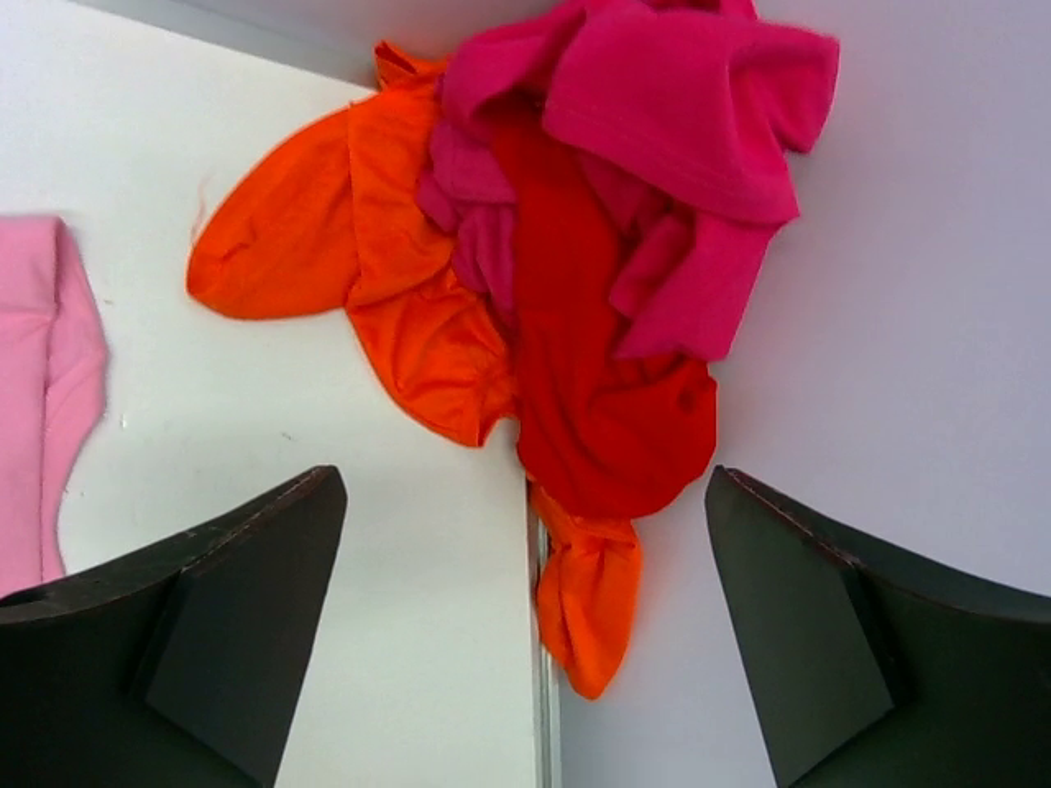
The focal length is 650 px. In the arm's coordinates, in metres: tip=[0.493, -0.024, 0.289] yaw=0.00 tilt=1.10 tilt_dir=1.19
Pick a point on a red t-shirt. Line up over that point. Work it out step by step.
Red t-shirt: at (600, 396)
Going straight down, the gripper lands at: (242, 476)
Error right in the image ≈ 0.200 m
Error up in the image ≈ 0.051 m
Image right, in the arm's axes = (cos(yaw), sin(yaw)) = (cos(0.00), sin(0.00)) = (1.000, 0.000)
Image up, in the arm's axes = (-sin(yaw), cos(yaw)) = (0.000, 1.000)
Move = error right · image right + error up · image up = 0.200 · (1.000, 0.000) + 0.051 · (0.000, 1.000) = (0.200, 0.051) m
Target = tip + move = (0.493, -0.024) + (0.200, 0.051) = (0.693, 0.027) m
Length of the move = √(0.200² + 0.051²) = 0.206 m
Lined up before the move (within 0.02 m)? 0.206 ≥ 0.02, so no
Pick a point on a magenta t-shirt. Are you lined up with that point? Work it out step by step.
Magenta t-shirt: at (674, 99)
Going straight down, the gripper lands at: (242, 476)
Error right in the image ≈ 0.131 m
Error up in the image ≈ 0.171 m
Image right, in the arm's axes = (cos(yaw), sin(yaw)) = (cos(0.00), sin(0.00)) = (1.000, 0.000)
Image up, in the arm's axes = (-sin(yaw), cos(yaw)) = (0.000, 1.000)
Move = error right · image right + error up · image up = 0.131 · (1.000, 0.000) + 0.171 · (0.000, 1.000) = (0.131, 0.171) m
Target = tip + move = (0.493, -0.024) + (0.131, 0.171) = (0.624, 0.147) m
Length of the move = √(0.131² + 0.171²) = 0.215 m
Lined up (within 0.02 m)? 0.215 ≥ 0.02, so no
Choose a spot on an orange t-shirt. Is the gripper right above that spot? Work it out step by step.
Orange t-shirt: at (413, 314)
Going straight down, the gripper lands at: (242, 476)
Error right in the image ≈ 0.102 m
Error up in the image ≈ 0.109 m
Image right, in the arm's axes = (cos(yaw), sin(yaw)) = (cos(0.00), sin(0.00)) = (1.000, 0.000)
Image up, in the arm's axes = (-sin(yaw), cos(yaw)) = (0.000, 1.000)
Move = error right · image right + error up · image up = 0.102 · (1.000, 0.000) + 0.109 · (0.000, 1.000) = (0.102, 0.109) m
Target = tip + move = (0.493, -0.024) + (0.102, 0.109) = (0.595, 0.085) m
Length of the move = √(0.102² + 0.109²) = 0.149 m
Lined up (within 0.02 m)? 0.149 ≥ 0.02, so no
